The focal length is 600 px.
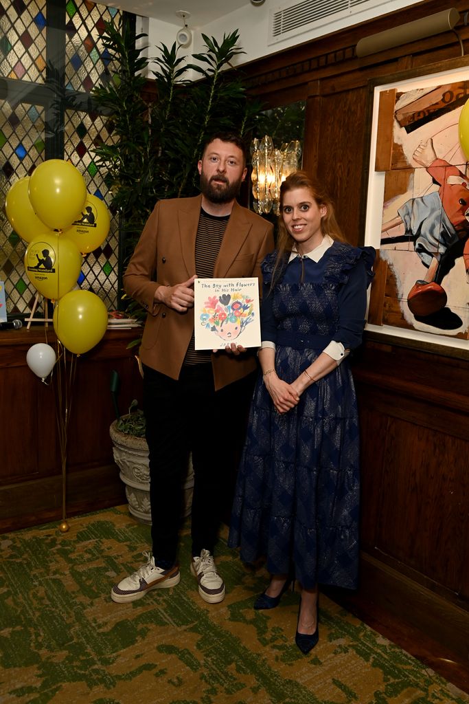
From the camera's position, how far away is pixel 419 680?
2.07 m

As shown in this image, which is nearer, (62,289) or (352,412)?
(352,412)

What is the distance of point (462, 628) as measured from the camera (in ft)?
7.14

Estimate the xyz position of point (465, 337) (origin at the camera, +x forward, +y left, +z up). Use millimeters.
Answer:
(2102, -805, 49)

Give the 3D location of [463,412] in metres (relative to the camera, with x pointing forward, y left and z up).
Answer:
(2.13, -0.81, -0.21)

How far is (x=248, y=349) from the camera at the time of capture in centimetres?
246

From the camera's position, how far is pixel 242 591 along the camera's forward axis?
8.40 feet

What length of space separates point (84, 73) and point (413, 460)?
8.60ft

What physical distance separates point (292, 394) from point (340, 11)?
1599 mm

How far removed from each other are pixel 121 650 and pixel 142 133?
7.73 ft

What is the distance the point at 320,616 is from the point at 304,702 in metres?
0.51

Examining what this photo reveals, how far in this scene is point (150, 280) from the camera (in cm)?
253

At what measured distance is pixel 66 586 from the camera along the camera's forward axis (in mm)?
2537

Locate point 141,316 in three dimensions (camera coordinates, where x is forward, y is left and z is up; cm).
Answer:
(319, 49, 19)

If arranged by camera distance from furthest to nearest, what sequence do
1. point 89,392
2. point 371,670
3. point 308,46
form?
point 89,392 > point 308,46 > point 371,670

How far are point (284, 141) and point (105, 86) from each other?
1153 mm

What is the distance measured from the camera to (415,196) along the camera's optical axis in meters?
2.23

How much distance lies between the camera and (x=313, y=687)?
201cm

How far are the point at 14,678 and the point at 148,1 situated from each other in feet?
10.1

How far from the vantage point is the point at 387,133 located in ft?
7.59

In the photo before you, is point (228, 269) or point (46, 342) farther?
point (46, 342)

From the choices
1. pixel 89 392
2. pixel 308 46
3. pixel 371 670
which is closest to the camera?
pixel 371 670

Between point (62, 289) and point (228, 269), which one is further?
point (62, 289)
